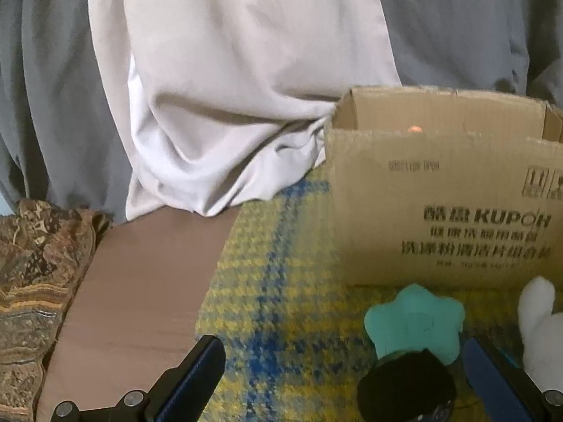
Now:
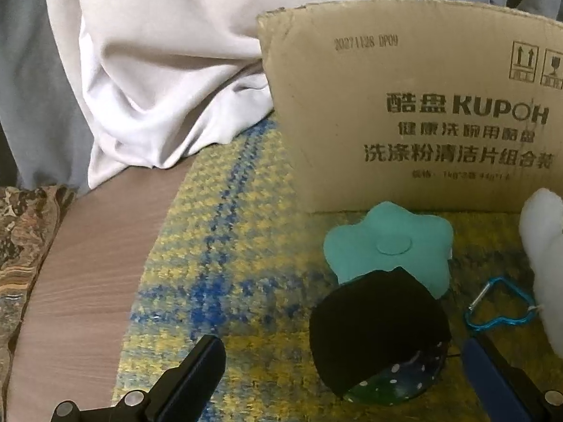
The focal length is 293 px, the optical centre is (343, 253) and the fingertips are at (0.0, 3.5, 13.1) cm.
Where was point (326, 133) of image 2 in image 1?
[373, 229]
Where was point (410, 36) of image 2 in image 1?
[449, 163]
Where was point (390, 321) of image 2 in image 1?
[419, 387]
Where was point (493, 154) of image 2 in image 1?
[503, 250]
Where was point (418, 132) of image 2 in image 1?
[445, 234]
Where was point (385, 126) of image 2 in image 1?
[420, 229]
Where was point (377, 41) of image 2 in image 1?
[422, 165]
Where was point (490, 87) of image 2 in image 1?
[505, 202]
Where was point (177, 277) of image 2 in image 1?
[233, 330]
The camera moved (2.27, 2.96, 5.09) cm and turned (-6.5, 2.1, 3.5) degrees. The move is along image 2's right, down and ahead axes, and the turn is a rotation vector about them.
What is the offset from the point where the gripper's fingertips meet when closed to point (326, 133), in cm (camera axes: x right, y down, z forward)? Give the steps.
Same point in image 1: (373, 229)
Lens distortion: too large to triangulate
Estimated depth ≈ 16.7 cm
Right of the camera ≈ -1.1 cm
Down from the camera ≈ -7.4 cm
Offset = (right, down, depth) − fingertips = (-1.1, -7.4, 16.7) − (0.0, 3.5, 13.1) = (-1.1, -10.9, 3.6) cm
Would the fingertips close on that exact spot? no
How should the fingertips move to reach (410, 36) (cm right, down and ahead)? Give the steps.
Same point in image 1: (449, 163)
Lens distortion: too large to triangulate
Estimated depth ≈ 11.5 cm
Right of the camera ≈ 3.4 cm
Down from the camera ≈ -11.0 cm
Offset = (right, down, depth) − fingertips = (3.4, -11.0, 11.5) − (0.0, 3.5, 13.1) = (3.4, -14.5, -1.6) cm
Would the fingertips close on that exact spot? no
